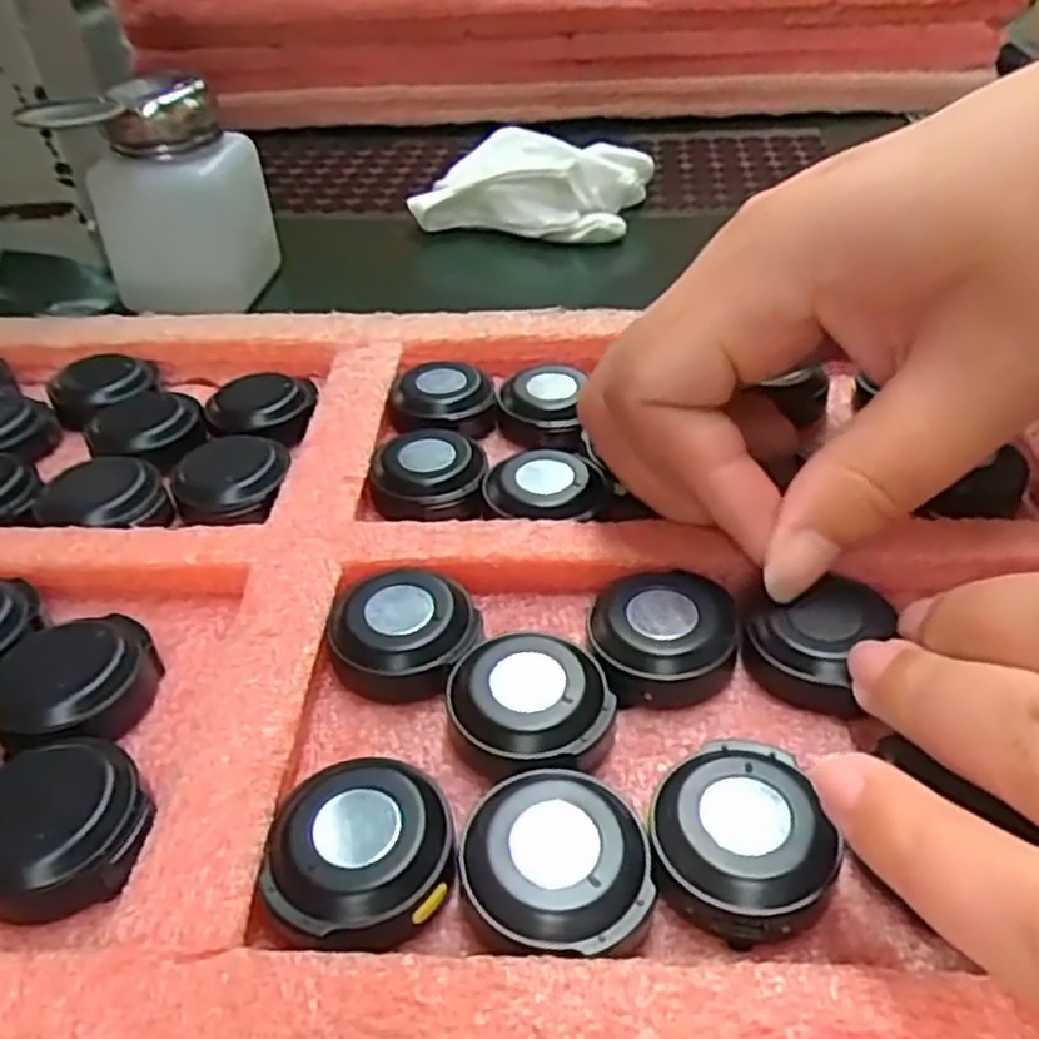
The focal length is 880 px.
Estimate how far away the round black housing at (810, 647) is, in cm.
17.2
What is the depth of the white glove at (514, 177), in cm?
39.1
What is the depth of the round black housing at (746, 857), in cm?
14.1
